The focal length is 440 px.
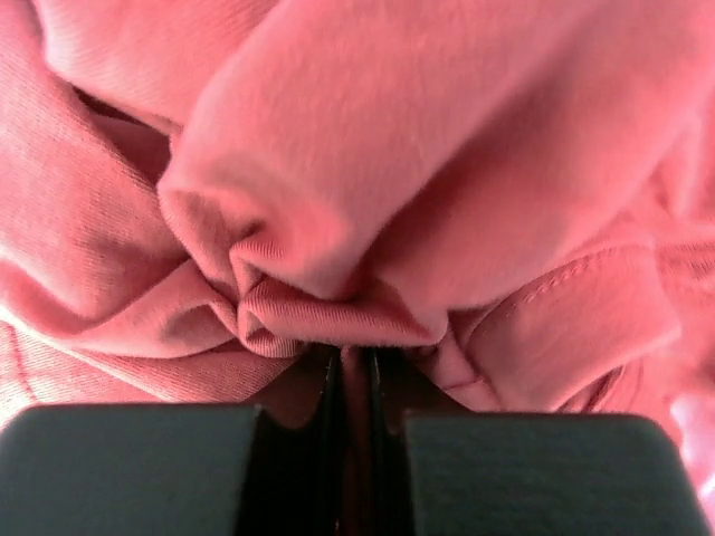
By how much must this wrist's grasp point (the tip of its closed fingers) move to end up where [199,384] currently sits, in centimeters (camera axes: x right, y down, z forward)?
(-4.1, 1.3, -3.7)

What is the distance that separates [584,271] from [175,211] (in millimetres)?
100

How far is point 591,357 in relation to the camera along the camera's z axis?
0.365 feet

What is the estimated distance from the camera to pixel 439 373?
113 mm

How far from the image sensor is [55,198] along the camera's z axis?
0.318 ft

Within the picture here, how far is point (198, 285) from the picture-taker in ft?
0.339

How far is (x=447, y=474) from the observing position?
3.2cm

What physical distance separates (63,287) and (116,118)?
41 millimetres

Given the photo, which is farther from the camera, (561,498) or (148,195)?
(148,195)

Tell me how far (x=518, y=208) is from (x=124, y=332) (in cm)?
9.6

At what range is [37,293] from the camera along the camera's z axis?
10.5 centimetres

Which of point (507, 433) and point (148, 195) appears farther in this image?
point (148, 195)

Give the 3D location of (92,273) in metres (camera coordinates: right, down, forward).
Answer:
(-0.063, 0.001, 0.101)

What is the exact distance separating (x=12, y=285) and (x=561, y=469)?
0.124 meters

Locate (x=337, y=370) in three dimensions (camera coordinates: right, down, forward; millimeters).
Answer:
(-6, 23, 101)

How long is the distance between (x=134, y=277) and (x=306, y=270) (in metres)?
0.045

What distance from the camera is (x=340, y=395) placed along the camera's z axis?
0.100 metres

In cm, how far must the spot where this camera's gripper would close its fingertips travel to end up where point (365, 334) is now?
5.4

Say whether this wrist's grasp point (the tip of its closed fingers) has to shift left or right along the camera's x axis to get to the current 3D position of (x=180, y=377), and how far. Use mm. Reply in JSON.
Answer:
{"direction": "left", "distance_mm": 46}

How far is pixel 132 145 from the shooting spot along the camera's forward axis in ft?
0.325

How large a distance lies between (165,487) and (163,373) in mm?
90

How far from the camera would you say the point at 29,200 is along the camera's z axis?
9.7 cm

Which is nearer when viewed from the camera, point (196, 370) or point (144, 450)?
point (144, 450)

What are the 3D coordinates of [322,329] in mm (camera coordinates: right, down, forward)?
(-9, 13, 95)
